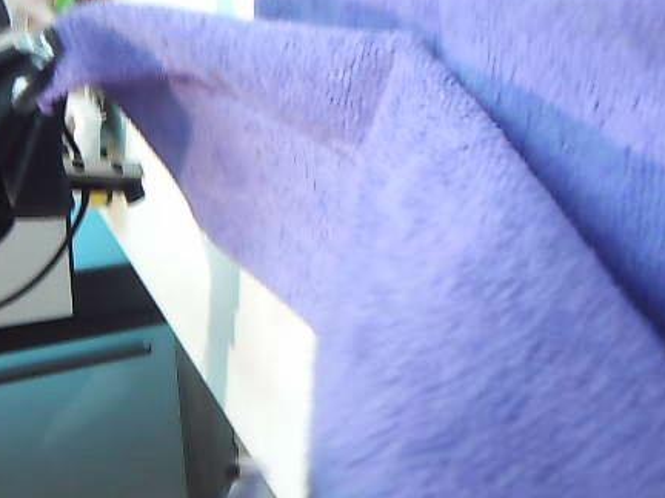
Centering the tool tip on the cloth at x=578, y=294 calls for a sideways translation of 44 mm right.
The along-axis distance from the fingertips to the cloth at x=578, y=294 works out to 41 mm.
